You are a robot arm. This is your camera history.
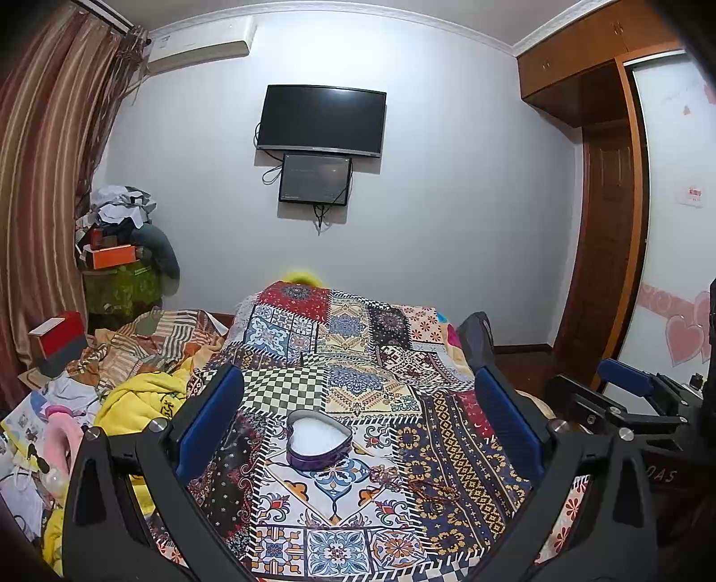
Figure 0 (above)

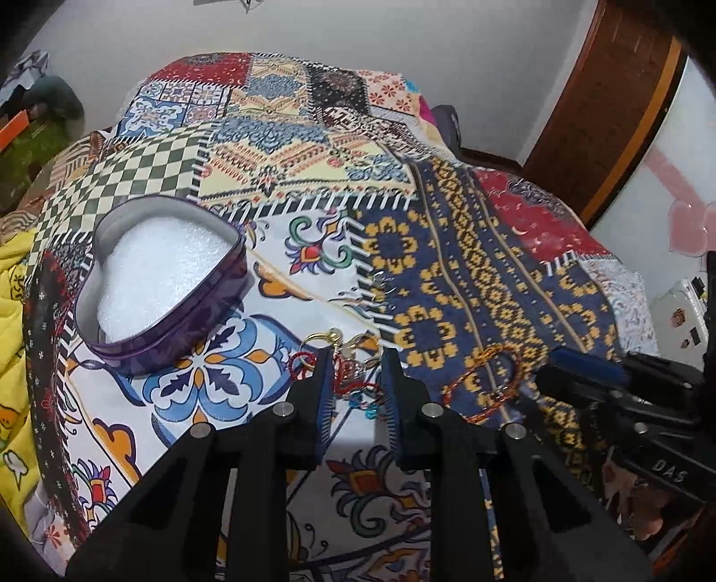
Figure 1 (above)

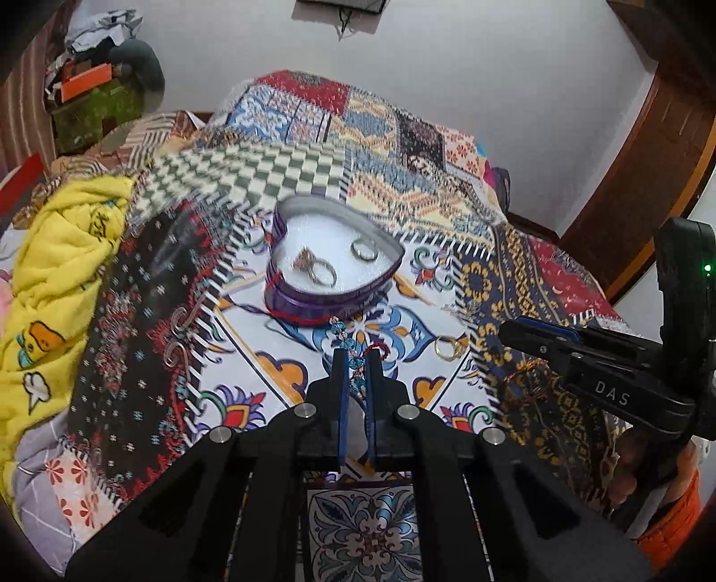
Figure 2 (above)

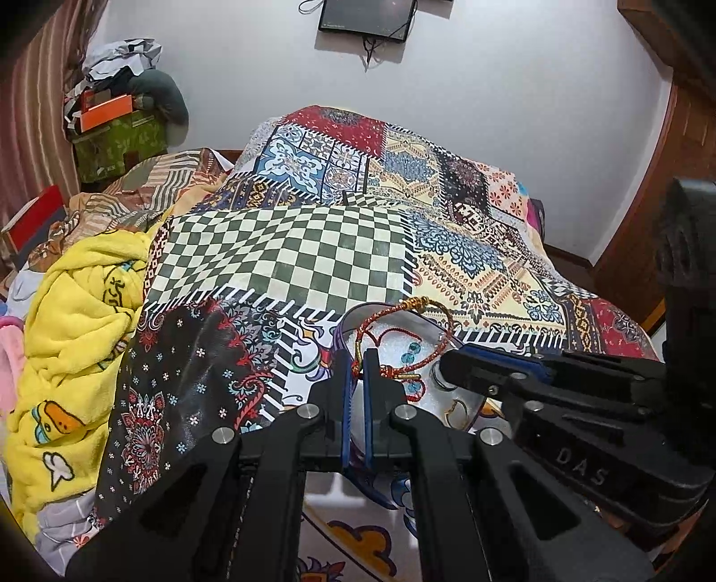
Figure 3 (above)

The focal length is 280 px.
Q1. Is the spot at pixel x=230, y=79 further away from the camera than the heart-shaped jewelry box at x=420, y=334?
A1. yep

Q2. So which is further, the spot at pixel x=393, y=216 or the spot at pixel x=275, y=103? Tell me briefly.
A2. The spot at pixel x=275, y=103, it's more distant.

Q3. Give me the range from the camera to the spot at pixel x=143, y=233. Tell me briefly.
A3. The spot at pixel x=143, y=233 sits about 30 centimetres away.

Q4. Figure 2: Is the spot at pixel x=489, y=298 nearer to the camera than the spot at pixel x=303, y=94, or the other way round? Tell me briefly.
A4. The nearer one is the spot at pixel x=489, y=298.

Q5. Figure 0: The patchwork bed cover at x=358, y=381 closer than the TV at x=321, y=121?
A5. yep

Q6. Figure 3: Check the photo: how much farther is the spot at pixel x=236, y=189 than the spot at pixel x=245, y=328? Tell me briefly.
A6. The gap is 21 centimetres.

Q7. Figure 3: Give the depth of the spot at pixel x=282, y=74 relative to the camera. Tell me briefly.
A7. I'd estimate 100 centimetres.

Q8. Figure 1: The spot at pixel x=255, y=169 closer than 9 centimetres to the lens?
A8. nope

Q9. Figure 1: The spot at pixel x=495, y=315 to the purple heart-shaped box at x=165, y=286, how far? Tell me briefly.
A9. The distance is about 21 centimetres.

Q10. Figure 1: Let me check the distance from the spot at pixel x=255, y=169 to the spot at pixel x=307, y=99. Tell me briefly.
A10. Around 41 centimetres, point to point.

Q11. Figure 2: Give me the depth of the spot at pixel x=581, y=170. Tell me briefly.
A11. It's about 139 centimetres away.

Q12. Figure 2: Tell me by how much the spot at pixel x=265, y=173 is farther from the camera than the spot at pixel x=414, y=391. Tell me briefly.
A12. My estimate is 8 centimetres.

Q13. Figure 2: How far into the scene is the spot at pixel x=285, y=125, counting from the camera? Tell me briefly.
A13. Approximately 49 centimetres.

